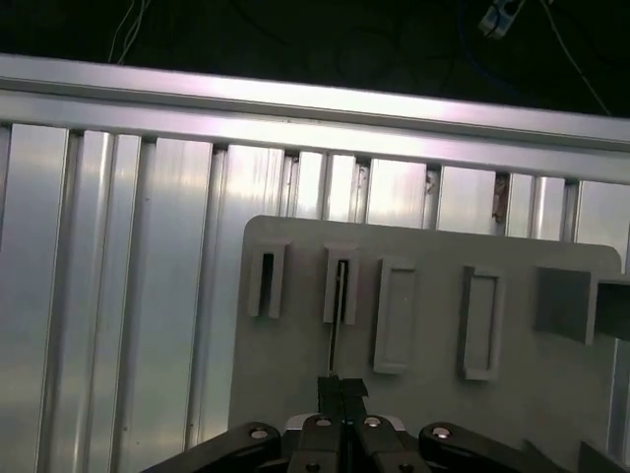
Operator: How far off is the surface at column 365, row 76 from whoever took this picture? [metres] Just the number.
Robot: 1.041
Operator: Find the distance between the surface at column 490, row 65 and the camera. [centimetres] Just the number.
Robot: 105.2
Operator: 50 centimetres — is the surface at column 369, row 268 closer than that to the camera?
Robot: Yes
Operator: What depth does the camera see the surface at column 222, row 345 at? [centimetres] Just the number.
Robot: 21.4
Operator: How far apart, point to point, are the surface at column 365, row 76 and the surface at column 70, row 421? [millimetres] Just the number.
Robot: 1028
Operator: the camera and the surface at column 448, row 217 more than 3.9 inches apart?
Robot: Yes
